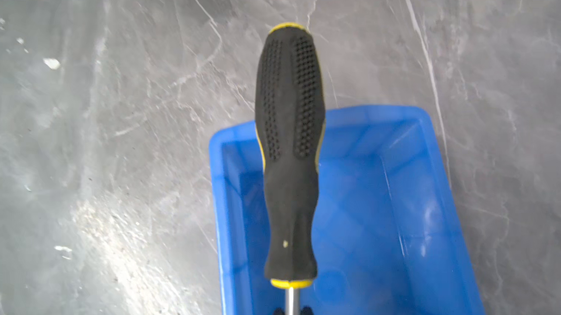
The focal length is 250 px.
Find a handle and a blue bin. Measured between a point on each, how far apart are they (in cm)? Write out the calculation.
Handle: at (289, 81), depth ≈ 8.3 cm
Blue bin: at (392, 297), depth ≈ 17.8 cm
Offset in the image plane ≈ 13.3 cm
Depth offset = 17.8 - 8.3 = 9.5 cm
Straight-line distance = √(offset in the image plane² + depth offset²) = √(13.3² + 9.5²) = 16.3 cm
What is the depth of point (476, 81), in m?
0.23
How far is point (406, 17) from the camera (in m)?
0.24
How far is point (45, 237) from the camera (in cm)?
17.7
